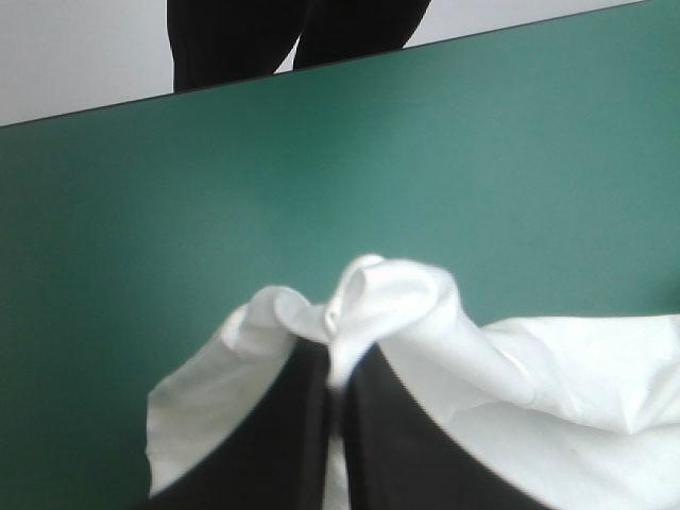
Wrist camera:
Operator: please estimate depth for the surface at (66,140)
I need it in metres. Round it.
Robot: Roughly 0.34 metres.
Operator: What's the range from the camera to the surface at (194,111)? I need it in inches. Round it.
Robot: It's roughly 14 inches from the lens.
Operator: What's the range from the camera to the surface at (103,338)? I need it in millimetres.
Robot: That's 303 millimetres.
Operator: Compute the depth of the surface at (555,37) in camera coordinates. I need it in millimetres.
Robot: That's 450 millimetres.
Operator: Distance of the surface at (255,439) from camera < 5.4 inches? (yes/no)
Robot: yes
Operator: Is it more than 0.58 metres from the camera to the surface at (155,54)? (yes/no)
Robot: yes
